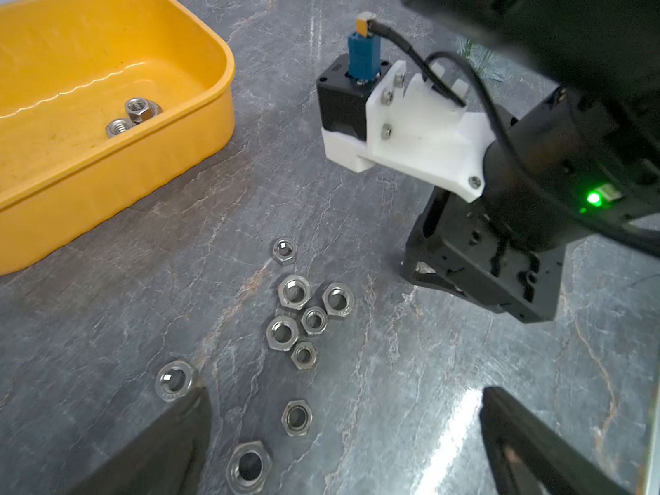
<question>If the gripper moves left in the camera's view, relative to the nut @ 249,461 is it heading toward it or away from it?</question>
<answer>toward it</answer>
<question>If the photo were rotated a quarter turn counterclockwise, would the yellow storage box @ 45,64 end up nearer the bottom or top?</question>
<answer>bottom</answer>
